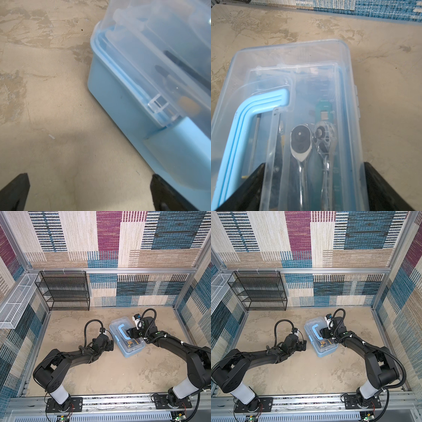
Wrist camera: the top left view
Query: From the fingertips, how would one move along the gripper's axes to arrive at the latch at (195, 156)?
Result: The fingertips need to go 7.7 centimeters to the right, 1.8 centimeters up and 0.5 centimeters forward.
